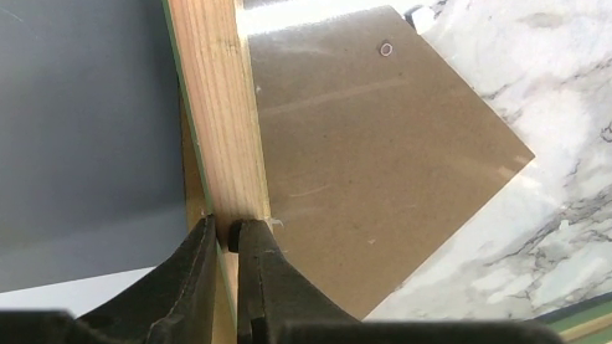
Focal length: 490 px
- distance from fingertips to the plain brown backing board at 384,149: 68 millimetres
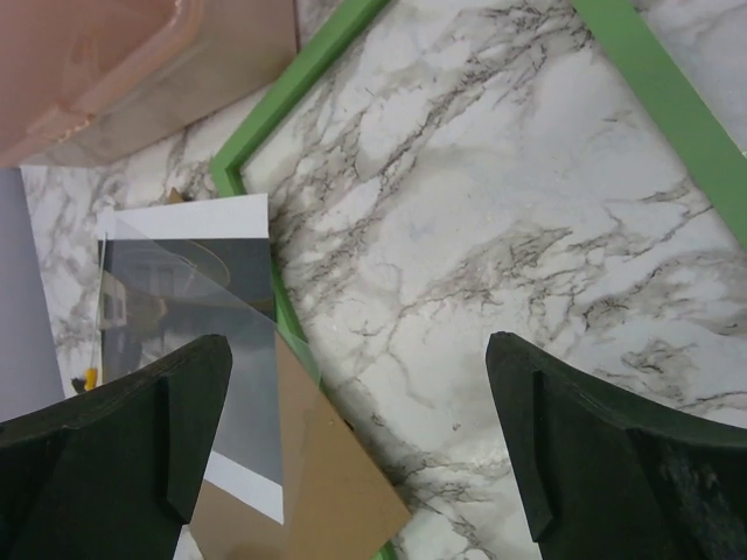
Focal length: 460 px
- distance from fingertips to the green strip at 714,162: 206 millimetres
